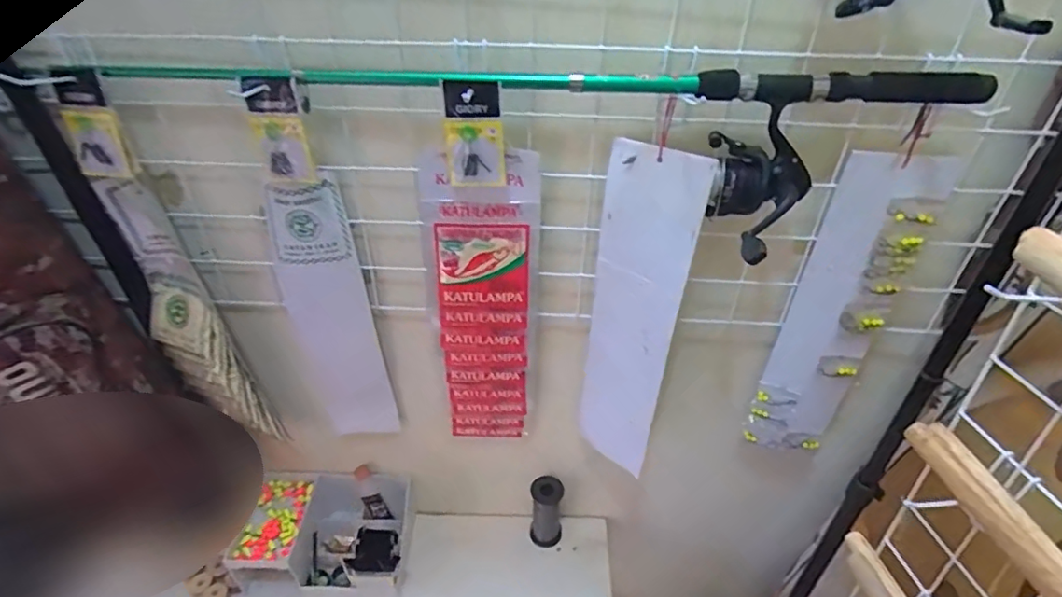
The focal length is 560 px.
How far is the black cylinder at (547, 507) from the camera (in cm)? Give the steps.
Opposite edges: (547, 475), (546, 548)
True size: about 11.3 cm
Size in pixels = sqrt((547 - 546)^2 + (548 - 475)^2) = 73 px
Depth = focal length * true size / size in pixels = 560 * 11.3 / 73 = 86.7 cm
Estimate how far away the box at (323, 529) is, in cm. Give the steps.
Opposite edges: (228, 553), (407, 553)
True size: about 26.8 cm
Size in pixels = 407 - 228 = 179 px
Depth = focal length * true size / size in pixels = 560 * 26.8 / 179 = 83.8 cm
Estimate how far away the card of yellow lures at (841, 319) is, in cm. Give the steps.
Opposite edges: (919, 155), (767, 448)
True size: about 37.0 cm
Size in pixels = sqrt((919 - 767)^2 + (448 - 155)^2) = 330 px
Depth = focal length * true size / size in pixels = 560 * 37.0 / 330 = 62.8 cm
